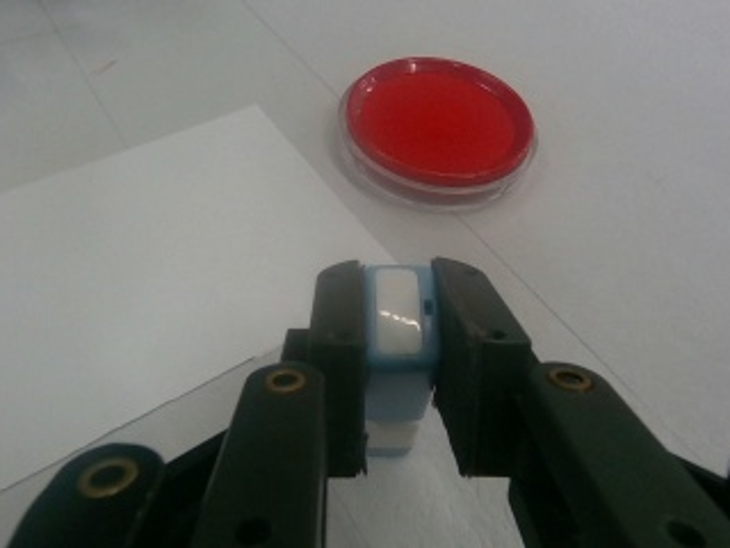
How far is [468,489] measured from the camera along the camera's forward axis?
0.13 meters

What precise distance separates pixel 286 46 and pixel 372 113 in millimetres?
78

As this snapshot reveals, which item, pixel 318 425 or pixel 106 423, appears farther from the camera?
pixel 106 423

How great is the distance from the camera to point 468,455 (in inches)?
3.11

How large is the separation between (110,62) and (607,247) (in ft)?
0.75

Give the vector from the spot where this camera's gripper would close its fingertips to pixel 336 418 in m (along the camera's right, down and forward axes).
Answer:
(-0.010, 0.014, -0.035)

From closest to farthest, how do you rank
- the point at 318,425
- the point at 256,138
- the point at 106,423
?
1. the point at 318,425
2. the point at 106,423
3. the point at 256,138

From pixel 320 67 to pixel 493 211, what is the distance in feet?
0.37

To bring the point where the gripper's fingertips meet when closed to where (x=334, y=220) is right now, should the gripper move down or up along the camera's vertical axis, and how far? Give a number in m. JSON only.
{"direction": "up", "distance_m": 0.028}

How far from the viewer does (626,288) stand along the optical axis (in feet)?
0.57

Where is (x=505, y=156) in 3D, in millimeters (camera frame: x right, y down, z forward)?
(53, -45, 190)

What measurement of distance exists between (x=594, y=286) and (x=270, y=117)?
0.477 ft

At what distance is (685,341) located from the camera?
16.5 centimetres

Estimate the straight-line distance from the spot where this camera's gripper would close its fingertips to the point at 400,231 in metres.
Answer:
0.07

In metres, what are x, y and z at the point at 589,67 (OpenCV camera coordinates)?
(0.114, -0.105, 0.254)

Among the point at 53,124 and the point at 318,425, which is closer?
the point at 318,425

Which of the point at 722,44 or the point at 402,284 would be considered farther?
the point at 722,44

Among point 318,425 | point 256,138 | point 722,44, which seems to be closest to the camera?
point 318,425

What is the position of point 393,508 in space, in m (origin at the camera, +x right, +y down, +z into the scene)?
(0.007, 0.061, 0.129)

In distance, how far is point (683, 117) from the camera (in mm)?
236

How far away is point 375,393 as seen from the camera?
0.09 m

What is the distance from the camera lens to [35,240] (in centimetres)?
16.5

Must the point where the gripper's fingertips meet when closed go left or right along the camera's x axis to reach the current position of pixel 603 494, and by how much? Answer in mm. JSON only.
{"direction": "right", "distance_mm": 19}

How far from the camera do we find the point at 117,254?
0.17 meters

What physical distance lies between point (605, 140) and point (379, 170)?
0.11 meters

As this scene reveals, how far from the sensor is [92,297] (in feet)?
0.51

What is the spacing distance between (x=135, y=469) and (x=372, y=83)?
7.28 inches
